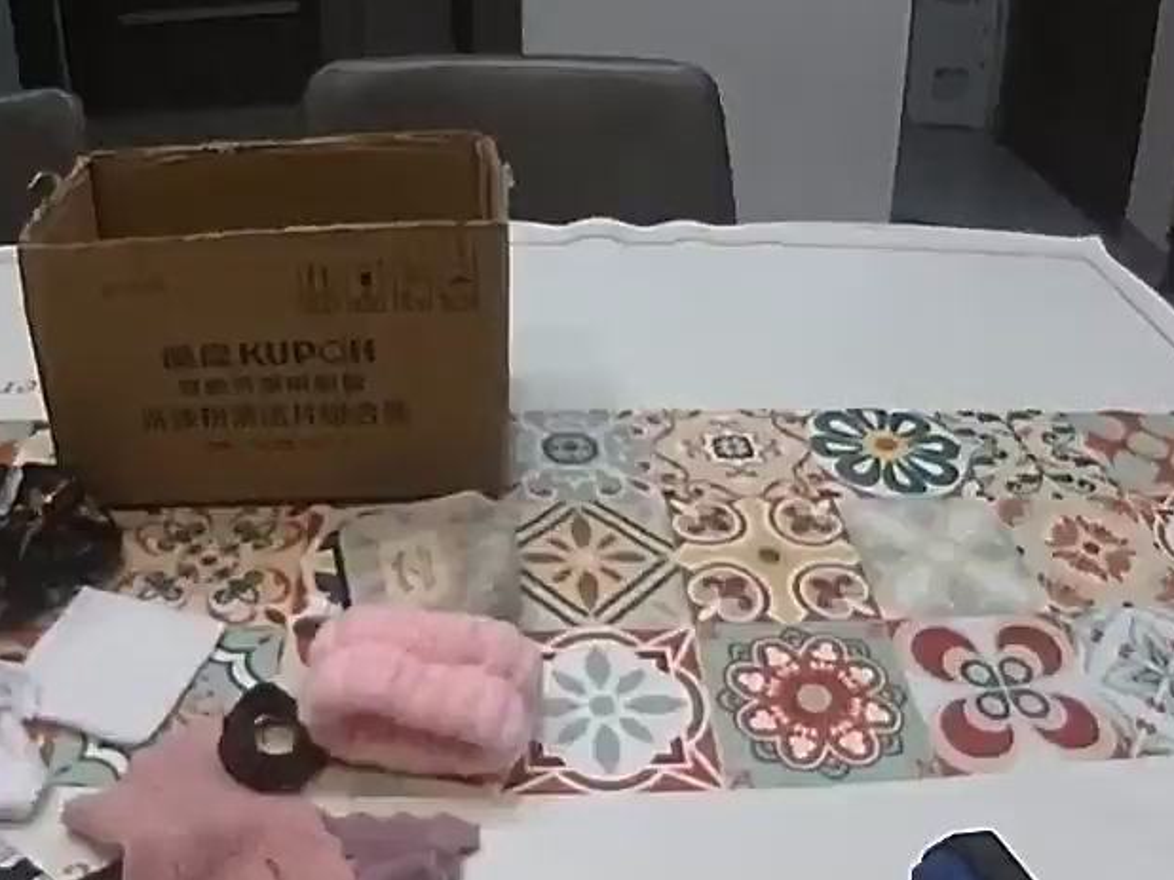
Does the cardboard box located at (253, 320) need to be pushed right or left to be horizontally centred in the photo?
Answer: right
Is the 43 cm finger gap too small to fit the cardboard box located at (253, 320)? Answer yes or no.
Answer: no
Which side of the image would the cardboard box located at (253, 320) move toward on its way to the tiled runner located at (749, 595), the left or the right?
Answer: right
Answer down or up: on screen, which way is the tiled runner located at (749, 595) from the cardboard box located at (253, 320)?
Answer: down
